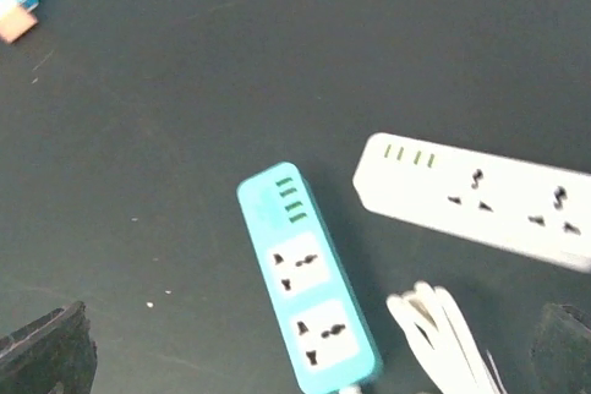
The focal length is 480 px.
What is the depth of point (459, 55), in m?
0.405
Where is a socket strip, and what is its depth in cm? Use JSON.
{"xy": [328, 341], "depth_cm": 29.8}
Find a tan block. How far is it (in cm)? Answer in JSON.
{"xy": [5, 16], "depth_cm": 57.1}
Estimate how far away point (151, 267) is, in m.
0.394
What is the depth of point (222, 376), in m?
0.338
